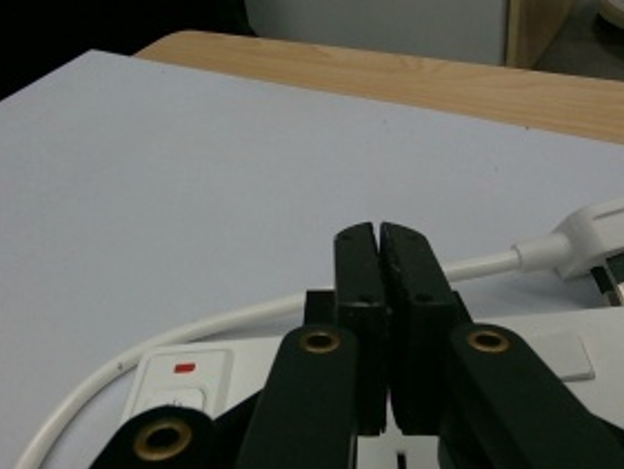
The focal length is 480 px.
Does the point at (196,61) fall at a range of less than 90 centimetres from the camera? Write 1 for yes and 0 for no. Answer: 1
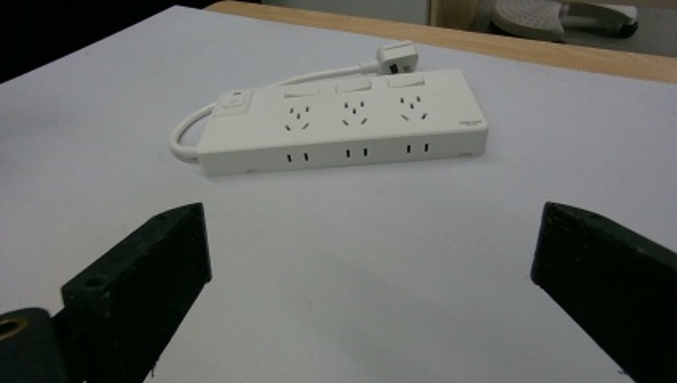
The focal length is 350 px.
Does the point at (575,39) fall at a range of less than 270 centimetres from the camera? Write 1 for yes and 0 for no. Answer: 1
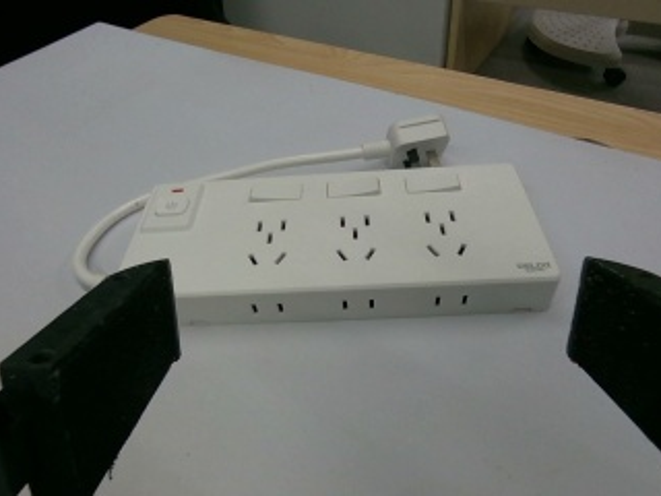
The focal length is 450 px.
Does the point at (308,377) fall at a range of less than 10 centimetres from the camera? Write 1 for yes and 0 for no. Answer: 0
